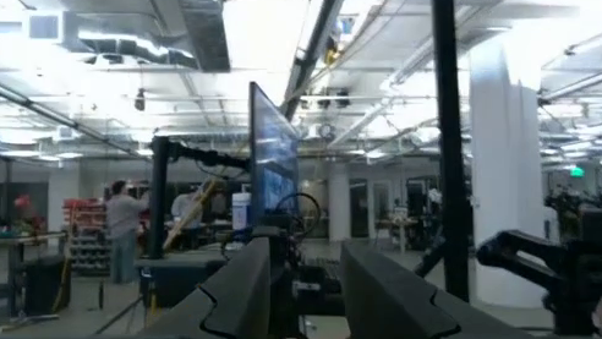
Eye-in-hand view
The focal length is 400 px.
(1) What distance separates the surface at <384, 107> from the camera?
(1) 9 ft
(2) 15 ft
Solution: 2
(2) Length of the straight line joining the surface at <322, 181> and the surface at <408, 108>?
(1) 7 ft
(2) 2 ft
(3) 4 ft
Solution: 3
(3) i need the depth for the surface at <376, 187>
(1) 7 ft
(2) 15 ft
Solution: 2
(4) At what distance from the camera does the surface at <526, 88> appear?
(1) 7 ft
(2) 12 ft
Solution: 2
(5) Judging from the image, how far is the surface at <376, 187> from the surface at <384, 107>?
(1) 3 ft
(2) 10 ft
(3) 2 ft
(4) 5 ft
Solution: 1
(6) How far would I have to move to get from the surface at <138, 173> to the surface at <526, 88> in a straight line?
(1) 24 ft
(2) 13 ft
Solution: 2
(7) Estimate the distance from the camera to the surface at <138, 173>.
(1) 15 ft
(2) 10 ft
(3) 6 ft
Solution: 1
